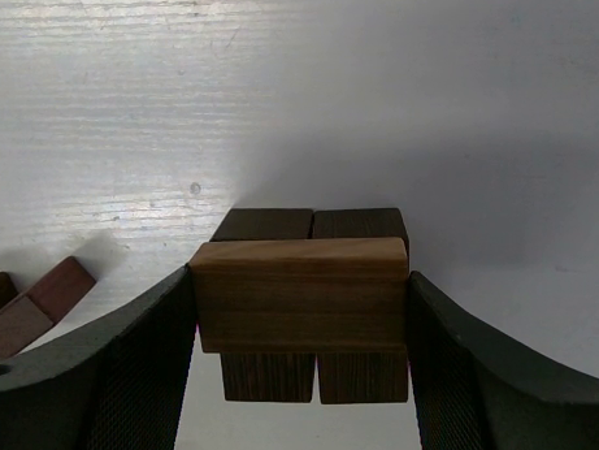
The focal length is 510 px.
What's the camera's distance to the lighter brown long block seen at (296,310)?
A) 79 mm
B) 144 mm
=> B
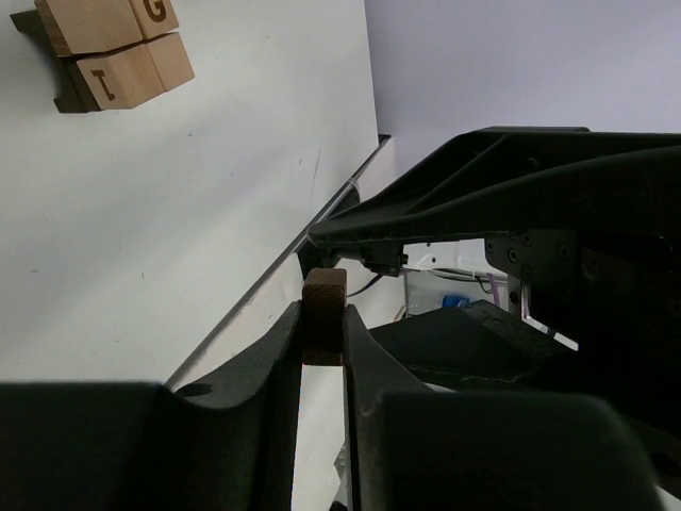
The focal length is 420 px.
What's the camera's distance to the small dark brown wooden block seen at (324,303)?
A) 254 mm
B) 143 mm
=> B
